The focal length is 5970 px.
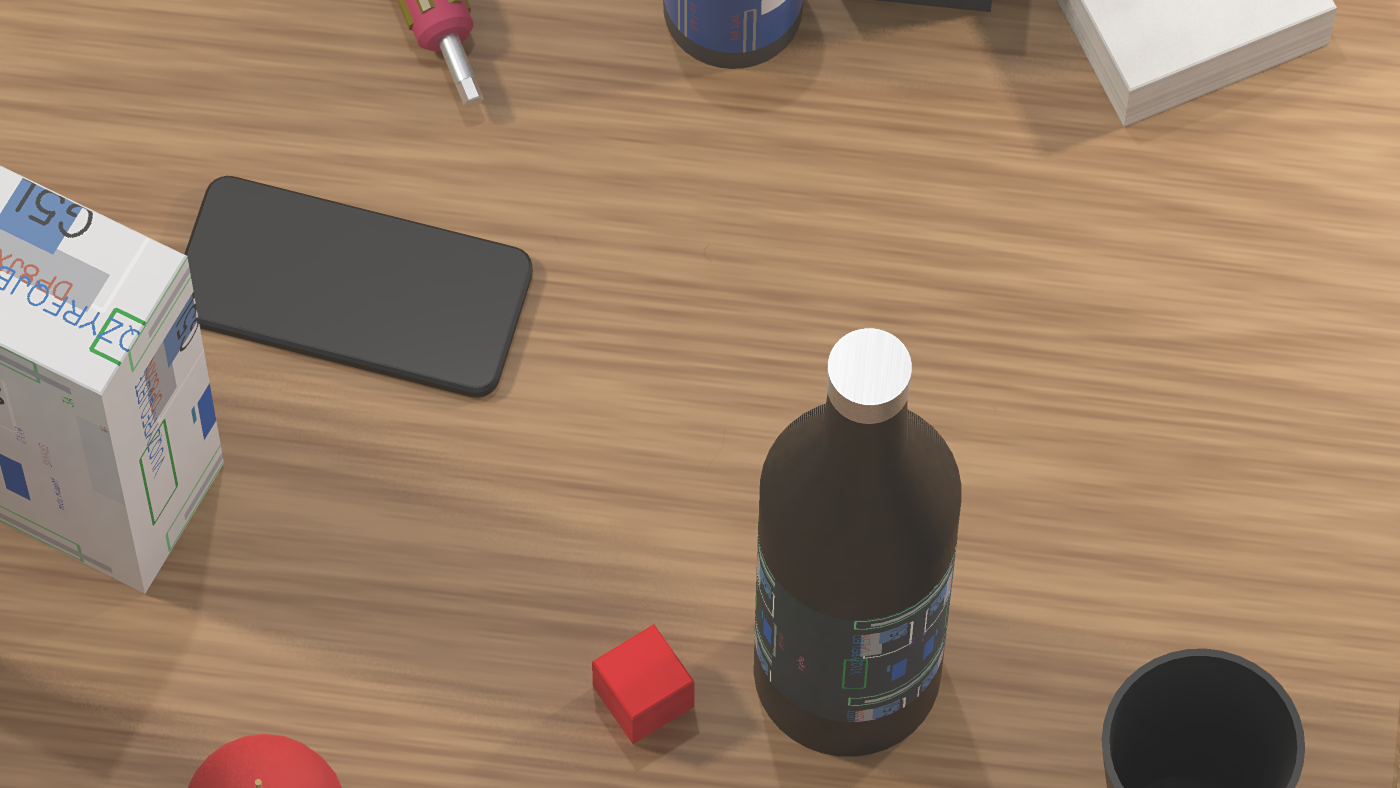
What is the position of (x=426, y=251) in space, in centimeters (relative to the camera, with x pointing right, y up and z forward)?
(-11.3, 5.9, 247.6)

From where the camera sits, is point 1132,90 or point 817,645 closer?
point 817,645

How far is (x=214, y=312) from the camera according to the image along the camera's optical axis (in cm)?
246.4

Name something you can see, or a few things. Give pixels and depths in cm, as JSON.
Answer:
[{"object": "bottle", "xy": [855, 558], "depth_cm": 221.7}, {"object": "phone", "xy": [356, 286], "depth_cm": 246.9}]

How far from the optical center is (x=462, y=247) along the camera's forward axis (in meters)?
2.477

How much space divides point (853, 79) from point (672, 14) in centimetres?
8.2

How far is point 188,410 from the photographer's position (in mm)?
2360

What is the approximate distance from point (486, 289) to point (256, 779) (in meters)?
0.260

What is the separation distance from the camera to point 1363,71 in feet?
8.269

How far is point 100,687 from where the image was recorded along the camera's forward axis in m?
2.407

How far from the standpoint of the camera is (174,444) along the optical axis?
2.363m

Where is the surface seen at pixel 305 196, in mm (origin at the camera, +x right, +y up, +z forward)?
(-164, 82, 2486)

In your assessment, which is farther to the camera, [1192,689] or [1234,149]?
[1234,149]

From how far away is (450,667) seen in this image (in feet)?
7.910

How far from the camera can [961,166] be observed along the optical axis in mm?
2502

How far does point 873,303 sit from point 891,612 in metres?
0.250

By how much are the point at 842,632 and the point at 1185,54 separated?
1.140ft
